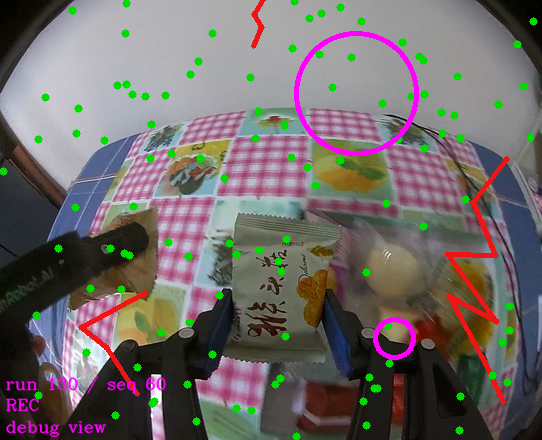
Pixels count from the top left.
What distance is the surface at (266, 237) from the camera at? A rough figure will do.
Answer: 5 inches
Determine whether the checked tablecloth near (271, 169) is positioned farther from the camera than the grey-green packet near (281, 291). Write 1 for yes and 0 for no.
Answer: 1
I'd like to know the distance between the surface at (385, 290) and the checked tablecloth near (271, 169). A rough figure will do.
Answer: 8 inches
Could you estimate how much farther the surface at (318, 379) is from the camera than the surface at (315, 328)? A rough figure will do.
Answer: 2 inches
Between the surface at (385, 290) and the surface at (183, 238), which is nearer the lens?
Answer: The surface at (385, 290)
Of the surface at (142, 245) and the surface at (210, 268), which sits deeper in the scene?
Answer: The surface at (210, 268)
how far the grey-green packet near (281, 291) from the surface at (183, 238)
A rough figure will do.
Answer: 8 inches
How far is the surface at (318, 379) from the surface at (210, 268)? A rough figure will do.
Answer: 7 inches
